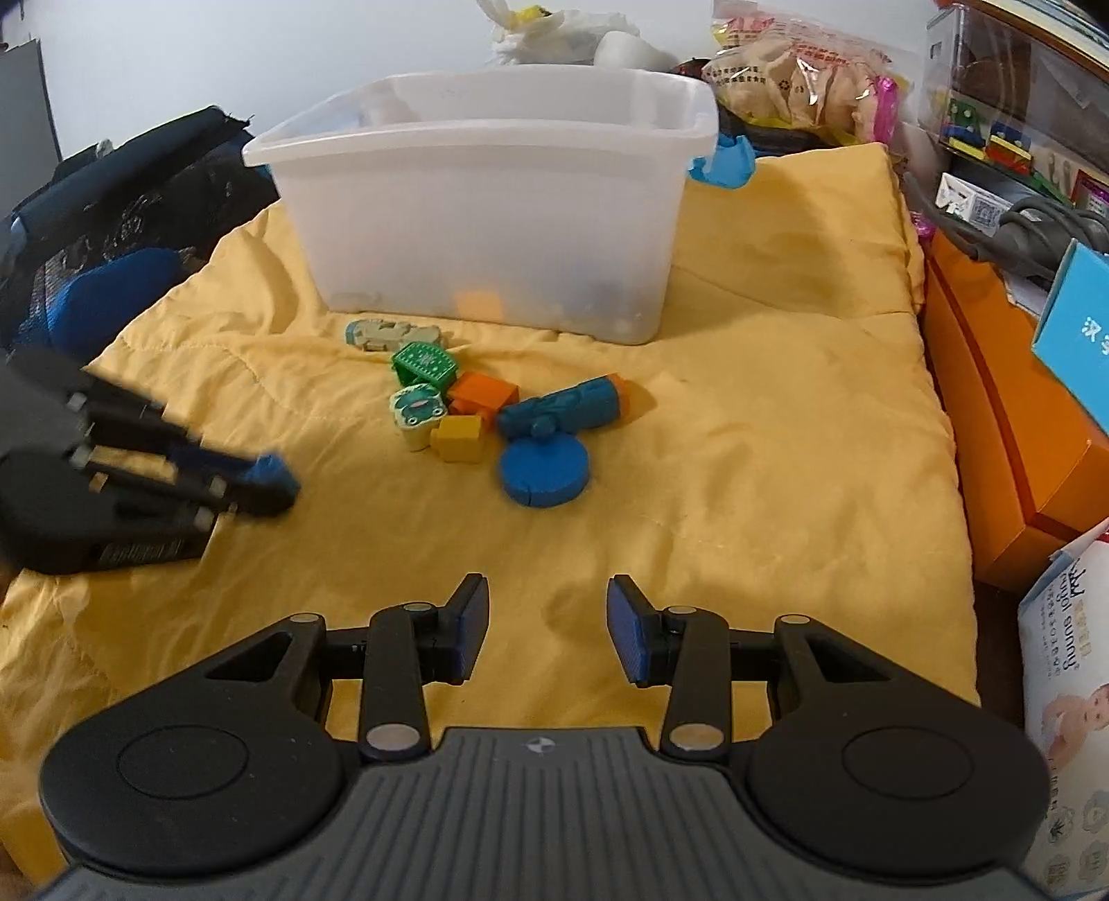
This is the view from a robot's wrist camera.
Is the blue brick located at 267,470's center x pixel coordinate greater than the blue disc's?
A) no
B) yes
A

From the viewpoint of someone standing in front of the camera but facing away from the lens, on which side, right or left, does the blue brick located at 267,470 sit relative to the blue disc?
A) right
B) left
B

